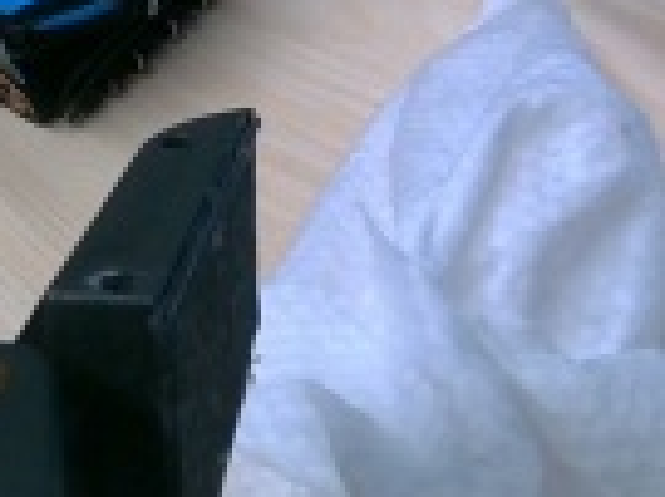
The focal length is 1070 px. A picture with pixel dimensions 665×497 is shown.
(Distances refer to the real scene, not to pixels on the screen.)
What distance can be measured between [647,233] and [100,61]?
12.5cm

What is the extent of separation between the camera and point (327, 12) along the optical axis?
0.240 metres

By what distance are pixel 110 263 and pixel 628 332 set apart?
0.363 feet

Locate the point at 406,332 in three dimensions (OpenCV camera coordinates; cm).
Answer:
(1.1, 1.2, 16.3)

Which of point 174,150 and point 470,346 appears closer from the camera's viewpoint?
point 174,150

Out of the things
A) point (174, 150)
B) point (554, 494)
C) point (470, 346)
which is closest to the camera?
point (174, 150)

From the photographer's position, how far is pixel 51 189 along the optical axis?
23.1 cm

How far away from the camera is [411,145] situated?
19.2 cm

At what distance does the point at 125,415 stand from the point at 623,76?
6.11 inches

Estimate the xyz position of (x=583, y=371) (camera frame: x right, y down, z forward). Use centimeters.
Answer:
(3.5, 1.7, 15.0)

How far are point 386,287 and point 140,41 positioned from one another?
10.1cm

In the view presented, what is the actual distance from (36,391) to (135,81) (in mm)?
184

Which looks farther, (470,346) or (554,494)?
(470,346)

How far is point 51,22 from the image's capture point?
0.220 m

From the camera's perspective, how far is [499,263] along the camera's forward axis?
0.563ft

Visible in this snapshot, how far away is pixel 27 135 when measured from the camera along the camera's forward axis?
244mm

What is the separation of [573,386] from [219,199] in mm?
77

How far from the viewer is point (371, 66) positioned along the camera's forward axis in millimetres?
225

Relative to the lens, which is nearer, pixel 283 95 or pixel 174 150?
pixel 174 150

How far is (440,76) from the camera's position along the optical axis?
0.660 feet

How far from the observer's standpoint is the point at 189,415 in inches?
3.02

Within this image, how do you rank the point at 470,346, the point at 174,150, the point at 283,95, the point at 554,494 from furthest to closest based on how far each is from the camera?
1. the point at 283,95
2. the point at 470,346
3. the point at 554,494
4. the point at 174,150

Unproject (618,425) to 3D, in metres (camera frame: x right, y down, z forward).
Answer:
(0.037, 0.023, 0.141)
